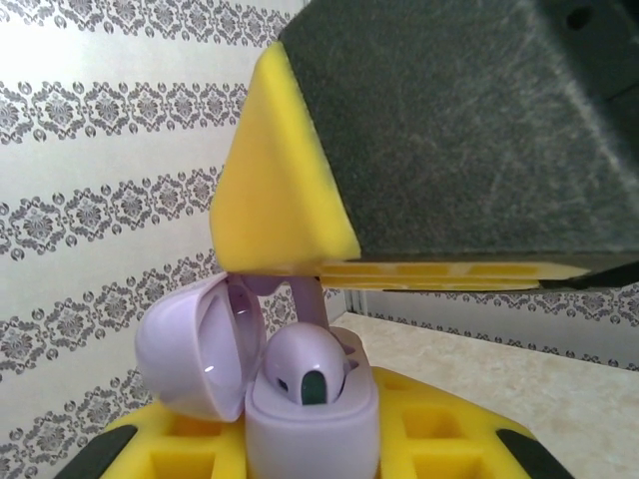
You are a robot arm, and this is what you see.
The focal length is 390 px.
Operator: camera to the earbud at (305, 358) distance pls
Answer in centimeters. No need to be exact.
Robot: The depth is 6 centimeters.
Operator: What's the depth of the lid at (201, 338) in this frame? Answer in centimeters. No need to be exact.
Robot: 6 centimeters or so.
